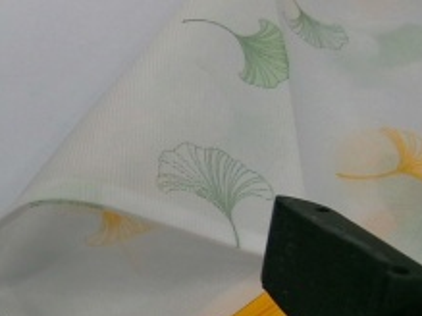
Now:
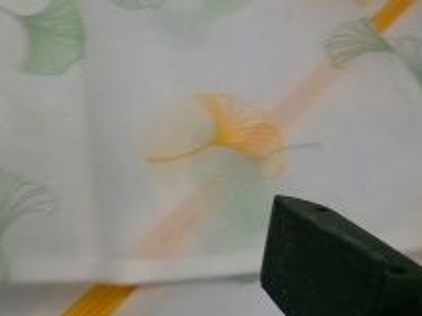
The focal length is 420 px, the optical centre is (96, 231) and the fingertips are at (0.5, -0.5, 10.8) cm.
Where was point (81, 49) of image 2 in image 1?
[287, 71]
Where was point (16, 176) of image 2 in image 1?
[240, 163]
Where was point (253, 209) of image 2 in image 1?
out of view
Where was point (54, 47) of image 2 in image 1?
[267, 65]
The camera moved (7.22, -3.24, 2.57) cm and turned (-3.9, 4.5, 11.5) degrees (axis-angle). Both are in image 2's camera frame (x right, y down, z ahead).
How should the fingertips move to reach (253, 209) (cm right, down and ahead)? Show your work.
Same point in image 1: out of view, so can't triangulate
Depth by eye ≈ 17.1 cm
Right of the camera = (x - centre x) × depth / focal length = (253 - 96) × 17.1 / 420 = 6.4 cm
Down from the camera = (y - centre y) × depth / focal length = (209 - 231) × 17.1 / 420 = -0.9 cm
From the fingertips = (right, down, depth) - fingertips = (6.4, -0.9, 17.1) - (0.5, -0.5, 10.8) = (5.9, -0.4, 6.3) cm
If I closed now, would that point be between the fingertips? no
